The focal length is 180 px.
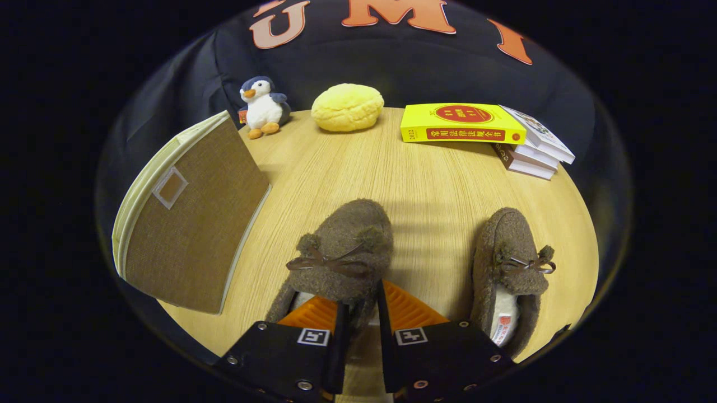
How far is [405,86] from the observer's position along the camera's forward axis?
443mm

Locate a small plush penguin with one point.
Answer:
[263,106]

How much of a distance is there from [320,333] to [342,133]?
0.414 m

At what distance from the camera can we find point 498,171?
267 mm

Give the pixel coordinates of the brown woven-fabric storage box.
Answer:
[190, 224]

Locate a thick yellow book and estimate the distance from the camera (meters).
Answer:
[462,123], 0.268 meters

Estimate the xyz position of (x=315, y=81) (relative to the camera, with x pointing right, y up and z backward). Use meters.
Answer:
(-0.174, 0.520, -0.485)

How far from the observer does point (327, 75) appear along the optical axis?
459 mm

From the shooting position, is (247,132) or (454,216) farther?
(247,132)

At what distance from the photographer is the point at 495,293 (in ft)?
0.341

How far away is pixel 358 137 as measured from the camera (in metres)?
0.365

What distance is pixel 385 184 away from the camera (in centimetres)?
27.5

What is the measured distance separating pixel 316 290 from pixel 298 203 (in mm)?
191

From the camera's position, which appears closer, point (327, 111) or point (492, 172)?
point (492, 172)

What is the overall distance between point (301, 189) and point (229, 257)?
0.552 feet

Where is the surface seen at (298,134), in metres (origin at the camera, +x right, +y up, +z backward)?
(-0.168, 0.218, -0.411)

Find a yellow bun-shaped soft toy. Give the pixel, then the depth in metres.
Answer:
(347, 107), 0.317 metres

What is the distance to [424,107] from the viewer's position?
1.204 ft

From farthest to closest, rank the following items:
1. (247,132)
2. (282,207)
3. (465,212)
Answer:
1. (247,132)
2. (282,207)
3. (465,212)

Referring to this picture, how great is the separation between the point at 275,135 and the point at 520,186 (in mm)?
590

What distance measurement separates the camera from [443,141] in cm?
33.1
